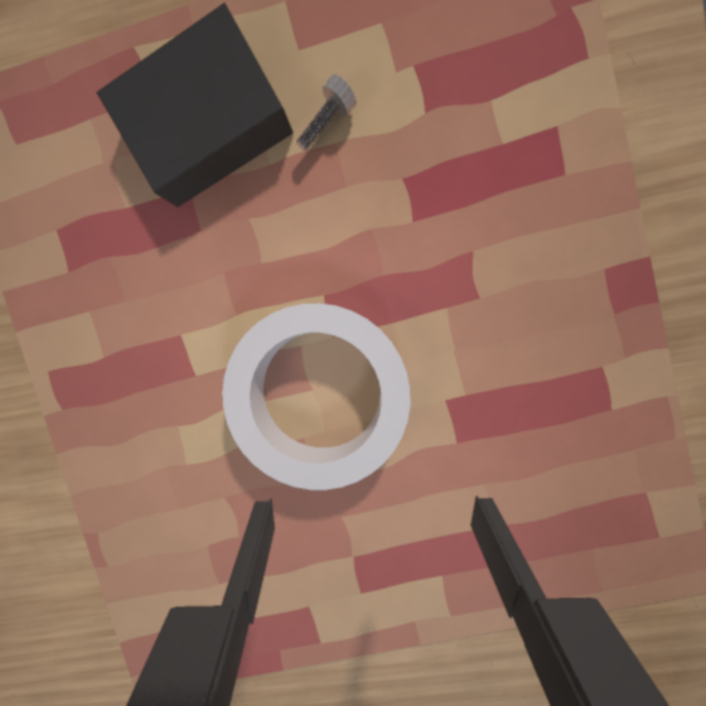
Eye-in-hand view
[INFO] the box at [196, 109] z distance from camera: 0.18 metres
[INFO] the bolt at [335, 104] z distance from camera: 0.18 metres
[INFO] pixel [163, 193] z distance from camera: 0.19 metres
